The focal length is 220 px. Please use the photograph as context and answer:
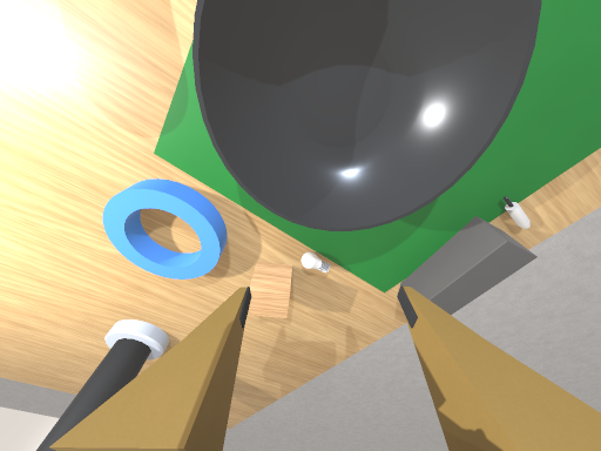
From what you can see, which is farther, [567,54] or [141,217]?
[141,217]

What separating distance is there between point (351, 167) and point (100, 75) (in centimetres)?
21.0

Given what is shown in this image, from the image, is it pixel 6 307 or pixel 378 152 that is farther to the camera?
pixel 6 307

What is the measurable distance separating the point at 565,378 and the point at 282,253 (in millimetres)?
2781

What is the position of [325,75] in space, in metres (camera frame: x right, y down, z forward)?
(0.018, -0.109, 0.157)

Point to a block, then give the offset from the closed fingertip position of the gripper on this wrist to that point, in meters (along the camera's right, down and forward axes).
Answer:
(468, 266), offset (0.150, 0.006, 0.099)

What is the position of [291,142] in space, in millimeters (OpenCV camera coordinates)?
(-7, -69, 180)

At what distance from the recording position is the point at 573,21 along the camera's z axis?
5.53 inches

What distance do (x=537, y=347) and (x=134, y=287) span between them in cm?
227.7

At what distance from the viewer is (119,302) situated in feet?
1.05

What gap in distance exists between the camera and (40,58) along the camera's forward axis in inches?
6.33

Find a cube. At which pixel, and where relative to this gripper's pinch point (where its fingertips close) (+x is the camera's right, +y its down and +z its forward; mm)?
[270,290], offset (-44, 37, 125)

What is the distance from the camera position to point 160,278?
11.43 inches

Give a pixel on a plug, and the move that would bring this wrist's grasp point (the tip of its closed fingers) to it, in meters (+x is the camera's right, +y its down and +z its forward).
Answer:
(517, 214), offset (0.197, -0.044, 0.100)

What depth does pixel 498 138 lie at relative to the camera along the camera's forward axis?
180mm

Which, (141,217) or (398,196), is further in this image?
(141,217)

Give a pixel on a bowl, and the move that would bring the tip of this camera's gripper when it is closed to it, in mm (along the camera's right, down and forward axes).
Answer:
[357, 99], offset (32, -129, 56)

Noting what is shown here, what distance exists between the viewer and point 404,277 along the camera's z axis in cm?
27.3

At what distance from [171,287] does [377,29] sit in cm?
35.0

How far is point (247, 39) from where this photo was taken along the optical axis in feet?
0.43

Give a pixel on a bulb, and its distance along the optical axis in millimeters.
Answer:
[315,262], 241 millimeters

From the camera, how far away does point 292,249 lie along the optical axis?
25.5 centimetres
